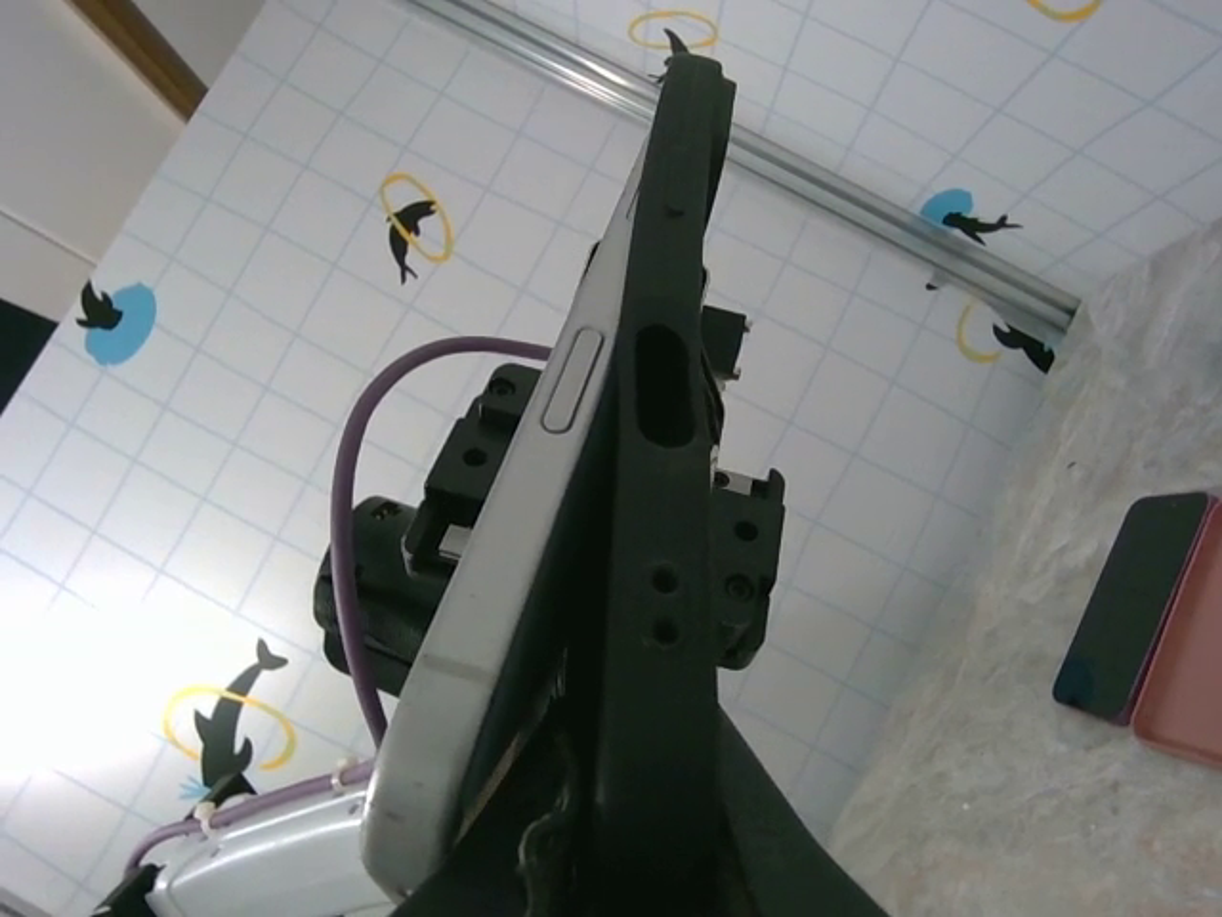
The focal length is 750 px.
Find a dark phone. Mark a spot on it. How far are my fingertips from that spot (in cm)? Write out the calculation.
Where the fingertips would meet: pixel (634, 732), depth: about 9.5 cm
Dark phone: pixel (1100, 677), depth: about 44.2 cm
Forward = object depth - fingertip depth = 44.2 - 9.5 = 34.7 cm
Right of the fingertips: about 28.7 cm
Down from the fingertips: about 9.5 cm
Total distance = sqrt(forward^2 + right^2 + down^2) = sqrt(34.7^2 + 28.7^2 + 9.5^2) = 46.0 cm
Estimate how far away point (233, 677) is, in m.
0.755
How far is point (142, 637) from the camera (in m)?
0.757
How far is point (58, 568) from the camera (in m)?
0.763
